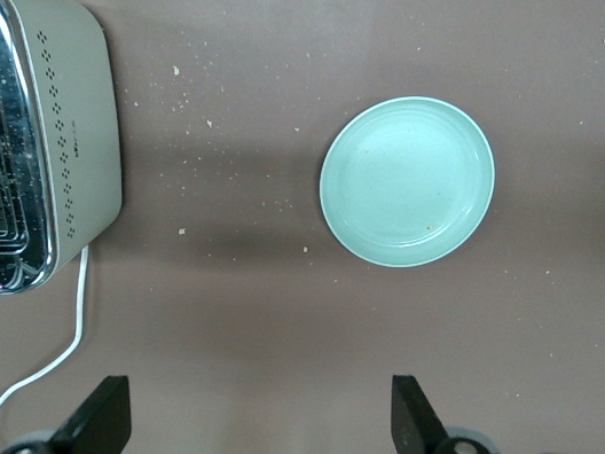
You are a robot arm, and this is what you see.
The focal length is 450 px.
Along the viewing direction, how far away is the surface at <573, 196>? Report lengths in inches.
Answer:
21.4 inches
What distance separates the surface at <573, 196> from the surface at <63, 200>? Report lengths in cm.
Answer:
55.8 centimetres
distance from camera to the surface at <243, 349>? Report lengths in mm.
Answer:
596 millimetres
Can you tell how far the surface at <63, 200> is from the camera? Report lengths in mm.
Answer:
360 millimetres
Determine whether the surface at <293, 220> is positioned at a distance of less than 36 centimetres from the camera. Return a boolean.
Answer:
False
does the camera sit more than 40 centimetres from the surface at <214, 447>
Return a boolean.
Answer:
True
